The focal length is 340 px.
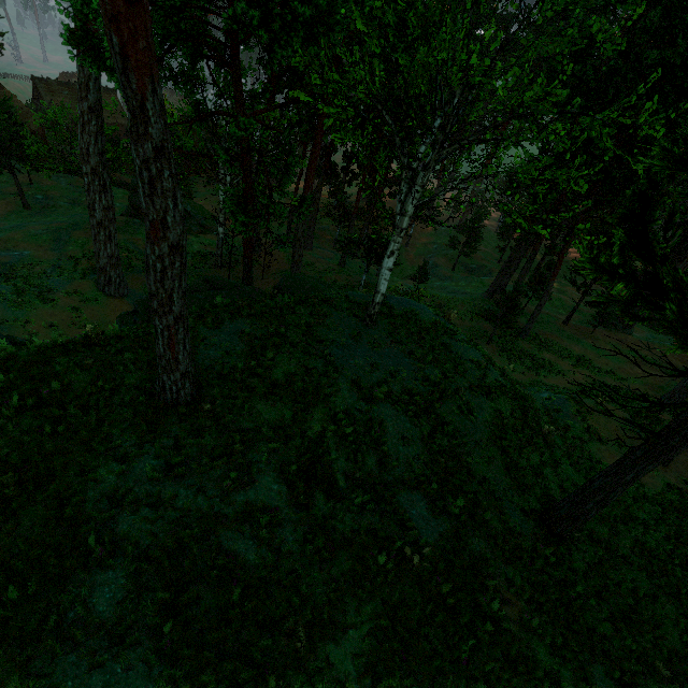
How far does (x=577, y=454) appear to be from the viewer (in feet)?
59.6

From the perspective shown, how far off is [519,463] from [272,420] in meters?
10.7

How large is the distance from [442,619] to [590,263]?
8.52m

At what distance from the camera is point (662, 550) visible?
1307 cm

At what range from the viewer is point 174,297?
25.1ft

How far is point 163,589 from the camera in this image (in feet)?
20.9

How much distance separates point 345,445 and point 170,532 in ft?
16.1

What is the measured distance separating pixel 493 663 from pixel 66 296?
28.9m

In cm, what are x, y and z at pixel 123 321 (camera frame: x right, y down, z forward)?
(-987, -98, 1537)

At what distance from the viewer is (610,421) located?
21094mm

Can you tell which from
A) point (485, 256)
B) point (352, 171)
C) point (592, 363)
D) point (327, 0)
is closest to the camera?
point (327, 0)

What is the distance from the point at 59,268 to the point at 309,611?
33943mm

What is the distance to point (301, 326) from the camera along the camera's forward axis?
1360cm

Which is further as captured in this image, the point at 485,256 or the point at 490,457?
the point at 485,256

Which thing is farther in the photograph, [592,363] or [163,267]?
[592,363]

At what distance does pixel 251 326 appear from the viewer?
12.8 meters

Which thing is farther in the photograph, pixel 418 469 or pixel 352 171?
pixel 352 171

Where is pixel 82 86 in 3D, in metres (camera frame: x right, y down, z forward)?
(-14.18, -13.95, 18.64)

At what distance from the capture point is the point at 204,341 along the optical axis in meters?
11.7

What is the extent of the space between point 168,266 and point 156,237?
63 centimetres

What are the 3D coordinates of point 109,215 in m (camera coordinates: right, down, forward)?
(-15.21, -8.32, 22.28)

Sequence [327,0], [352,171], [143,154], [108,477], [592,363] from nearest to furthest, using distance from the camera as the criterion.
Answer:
[143,154] < [108,477] < [327,0] < [592,363] < [352,171]

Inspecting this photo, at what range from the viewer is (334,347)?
13.1m
